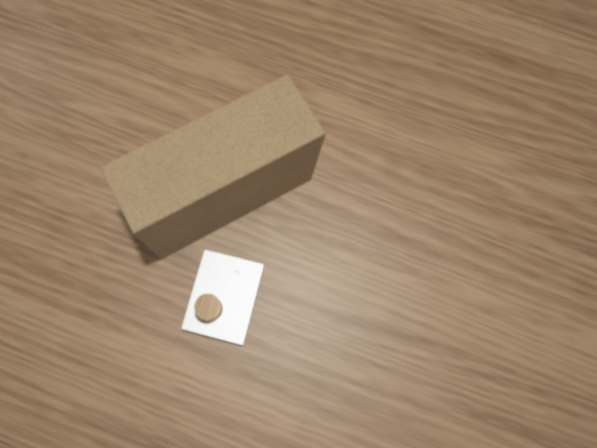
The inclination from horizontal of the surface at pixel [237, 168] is 0°.
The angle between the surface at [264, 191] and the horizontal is 90°.
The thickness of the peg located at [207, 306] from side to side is 2 centimeters.
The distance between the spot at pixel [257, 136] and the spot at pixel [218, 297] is 15 centimeters.
